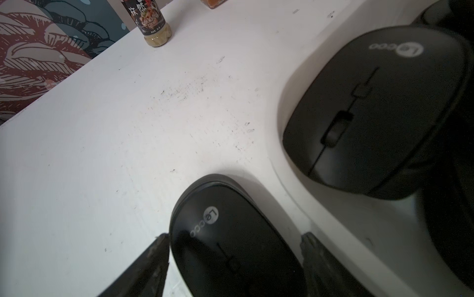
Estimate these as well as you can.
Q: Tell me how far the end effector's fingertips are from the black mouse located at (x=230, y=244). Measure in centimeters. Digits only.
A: 0.5
